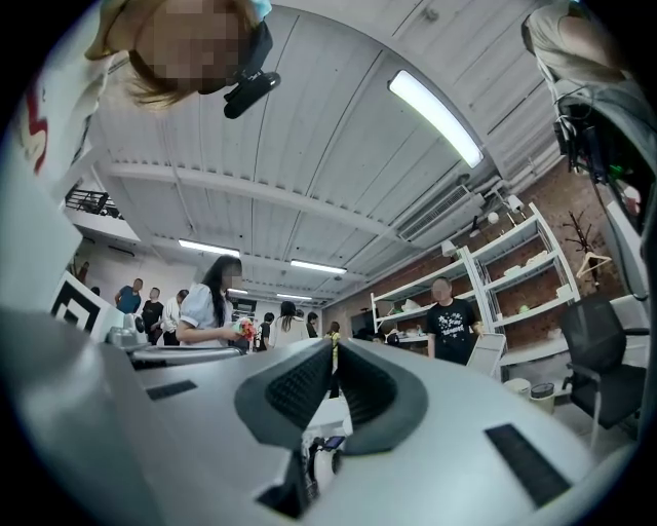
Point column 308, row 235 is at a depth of 3.05 metres.
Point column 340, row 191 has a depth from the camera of 2.12 metres.
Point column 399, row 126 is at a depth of 1.29 metres.
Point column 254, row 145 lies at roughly 1.47 metres from the camera.
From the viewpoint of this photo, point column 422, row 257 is 3.10 metres away.
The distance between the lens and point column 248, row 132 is 1.32 metres.
